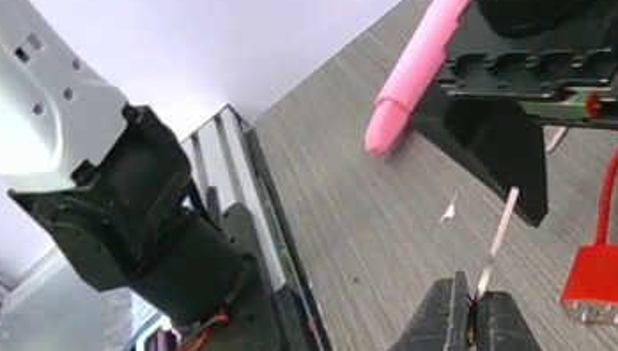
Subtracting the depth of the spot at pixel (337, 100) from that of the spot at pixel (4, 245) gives 17.2 cm.
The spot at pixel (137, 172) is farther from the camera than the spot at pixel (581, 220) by 9.1 cm.
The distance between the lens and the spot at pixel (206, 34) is 79.1 cm.
